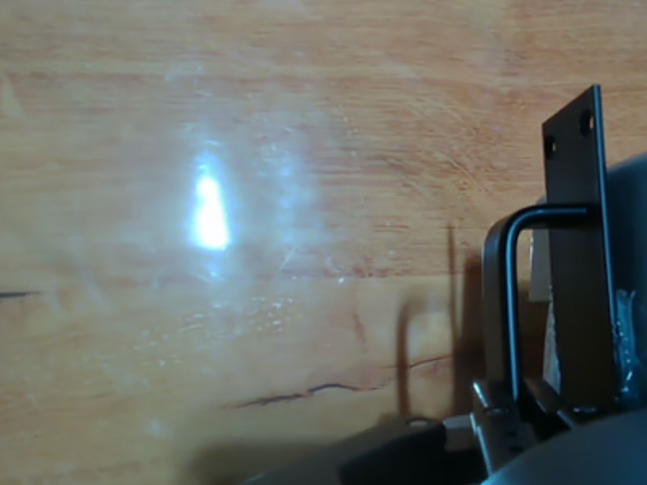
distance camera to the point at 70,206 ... 35.3 centimeters
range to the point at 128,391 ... 34.8 centimeters
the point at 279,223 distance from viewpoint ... 36.4 centimeters
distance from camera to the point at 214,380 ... 35.3 centimeters
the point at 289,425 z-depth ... 35.5 centimeters
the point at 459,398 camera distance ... 36.7 centimeters
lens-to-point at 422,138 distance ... 37.8 centimeters
